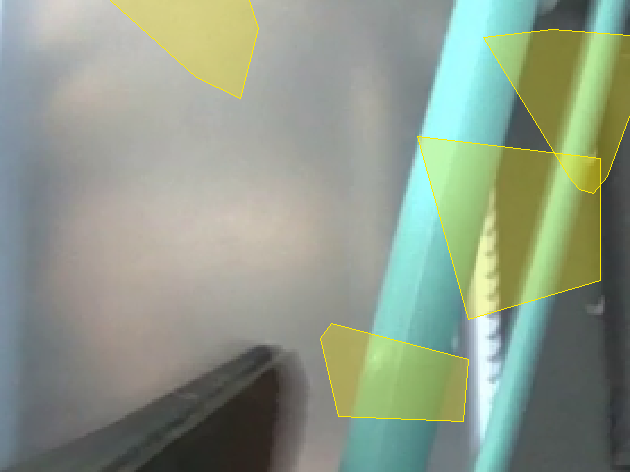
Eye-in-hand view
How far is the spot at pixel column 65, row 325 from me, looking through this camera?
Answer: Estimated at 68.0 cm.
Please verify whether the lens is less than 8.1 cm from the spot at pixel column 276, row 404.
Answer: no
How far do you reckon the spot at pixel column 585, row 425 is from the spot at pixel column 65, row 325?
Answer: 33.4 cm or so.
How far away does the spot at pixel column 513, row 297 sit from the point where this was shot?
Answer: 52.3 cm, roughly.
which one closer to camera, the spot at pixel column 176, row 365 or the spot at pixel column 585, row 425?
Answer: It's the spot at pixel column 585, row 425.
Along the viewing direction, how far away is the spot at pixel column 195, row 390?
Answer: 13.0 cm from the camera.
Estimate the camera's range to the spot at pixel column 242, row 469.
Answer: About 13.9 cm from the camera.
